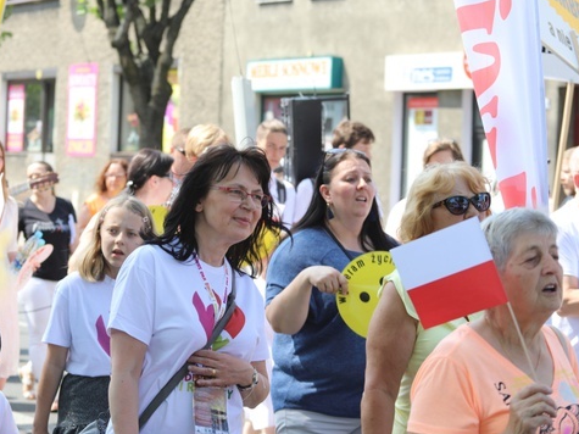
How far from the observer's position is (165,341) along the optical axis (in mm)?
7280

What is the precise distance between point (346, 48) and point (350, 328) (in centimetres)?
3090

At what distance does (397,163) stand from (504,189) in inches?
1203

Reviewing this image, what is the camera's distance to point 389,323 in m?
7.46

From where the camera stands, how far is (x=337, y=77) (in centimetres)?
3996

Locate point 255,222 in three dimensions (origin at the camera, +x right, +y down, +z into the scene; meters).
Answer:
(-0.11, 0.02, 7.67)

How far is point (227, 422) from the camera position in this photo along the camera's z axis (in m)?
7.43

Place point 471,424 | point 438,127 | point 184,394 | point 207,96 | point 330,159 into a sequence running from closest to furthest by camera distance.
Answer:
point 471,424 < point 184,394 < point 330,159 < point 438,127 < point 207,96

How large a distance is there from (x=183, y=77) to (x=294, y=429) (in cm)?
3704

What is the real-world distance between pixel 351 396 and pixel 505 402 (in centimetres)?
331

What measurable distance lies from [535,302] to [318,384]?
3210 mm

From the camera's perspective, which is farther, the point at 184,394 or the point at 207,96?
the point at 207,96

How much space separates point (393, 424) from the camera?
7.54m

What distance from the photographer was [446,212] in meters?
8.05

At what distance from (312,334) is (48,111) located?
4461 cm

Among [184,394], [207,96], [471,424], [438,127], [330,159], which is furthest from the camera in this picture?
[207,96]

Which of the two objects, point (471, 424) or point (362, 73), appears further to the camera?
point (362, 73)

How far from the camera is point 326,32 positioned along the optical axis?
40.4 metres

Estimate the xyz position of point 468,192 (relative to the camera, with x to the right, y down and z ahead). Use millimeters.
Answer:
(587, -82, 8071)

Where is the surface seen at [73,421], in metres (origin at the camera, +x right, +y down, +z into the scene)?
(-0.78, 0.74, 8.85)

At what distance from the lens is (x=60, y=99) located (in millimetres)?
51593

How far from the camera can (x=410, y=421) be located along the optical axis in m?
6.08

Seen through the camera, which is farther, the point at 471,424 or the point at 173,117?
the point at 173,117
